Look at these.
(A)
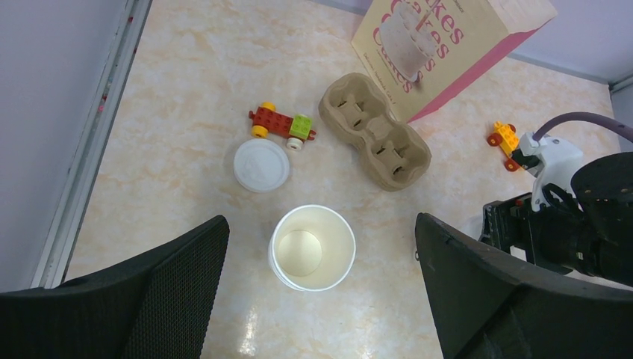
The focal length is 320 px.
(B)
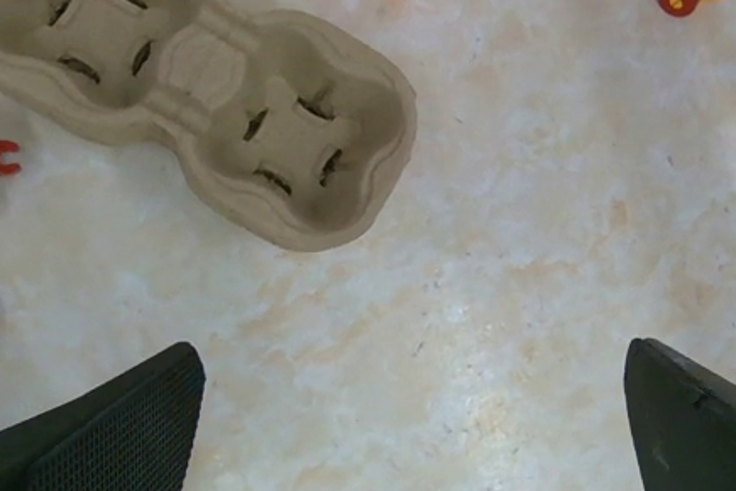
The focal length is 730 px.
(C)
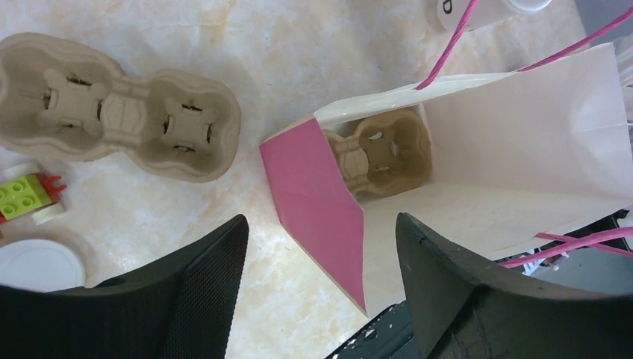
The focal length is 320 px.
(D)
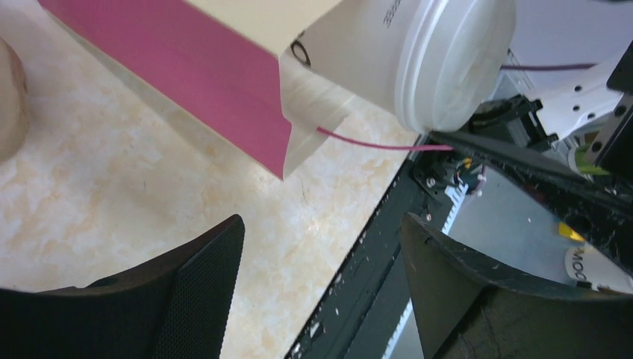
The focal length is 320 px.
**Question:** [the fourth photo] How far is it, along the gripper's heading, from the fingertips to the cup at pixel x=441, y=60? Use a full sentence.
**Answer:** The approach-axis offset between the TCP and the cup at pixel x=441, y=60 is 4.7 cm.

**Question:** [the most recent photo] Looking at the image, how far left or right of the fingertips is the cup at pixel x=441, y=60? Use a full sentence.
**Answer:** In the left-right direction, the cup at pixel x=441, y=60 is displaced from the claw by 5.2 cm right.

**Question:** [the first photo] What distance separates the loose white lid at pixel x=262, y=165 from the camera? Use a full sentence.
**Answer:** From the lens, the loose white lid at pixel x=262, y=165 is about 53.7 cm away.

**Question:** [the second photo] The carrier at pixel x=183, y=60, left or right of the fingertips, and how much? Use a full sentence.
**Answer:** To line the gripper up with the carrier at pixel x=183, y=60, it needs to move 10.7 cm left.

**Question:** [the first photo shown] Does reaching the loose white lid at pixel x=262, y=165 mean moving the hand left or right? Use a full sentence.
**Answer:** Measured against the claw, the loose white lid at pixel x=262, y=165 lies left.

